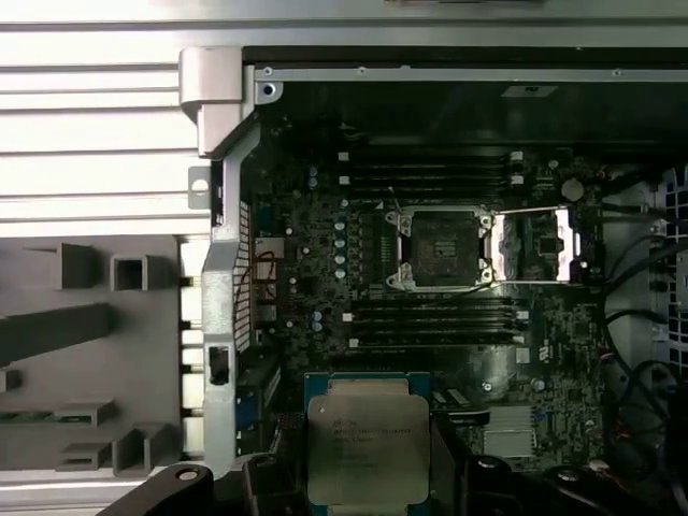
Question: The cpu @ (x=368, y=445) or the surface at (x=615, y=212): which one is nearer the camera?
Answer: That's the cpu @ (x=368, y=445).

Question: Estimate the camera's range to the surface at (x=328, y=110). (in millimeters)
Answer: Close to 281 mm.

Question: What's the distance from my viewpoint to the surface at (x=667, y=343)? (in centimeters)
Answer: 38.4 cm, roughly.

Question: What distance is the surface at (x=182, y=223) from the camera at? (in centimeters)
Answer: It's roughly 39.1 cm from the lens.

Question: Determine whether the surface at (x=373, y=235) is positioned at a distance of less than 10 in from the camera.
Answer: no

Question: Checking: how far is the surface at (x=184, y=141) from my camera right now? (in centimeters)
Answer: Somewhere near 39.3 cm.

